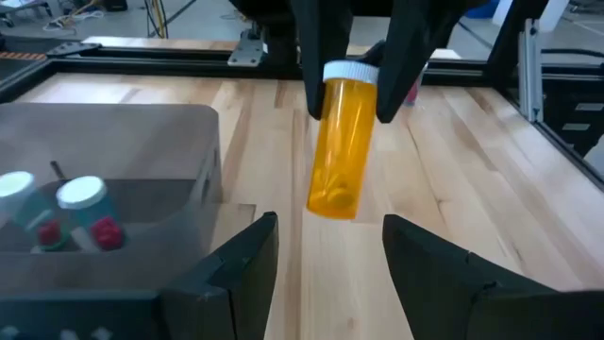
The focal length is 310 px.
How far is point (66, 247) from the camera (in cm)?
24.6
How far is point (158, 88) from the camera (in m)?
0.461
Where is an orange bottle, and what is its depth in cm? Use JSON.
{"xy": [349, 76], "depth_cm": 11.5}
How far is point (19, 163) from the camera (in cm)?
27.1
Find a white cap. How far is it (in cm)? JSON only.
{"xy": [82, 192], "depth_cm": 20.3}
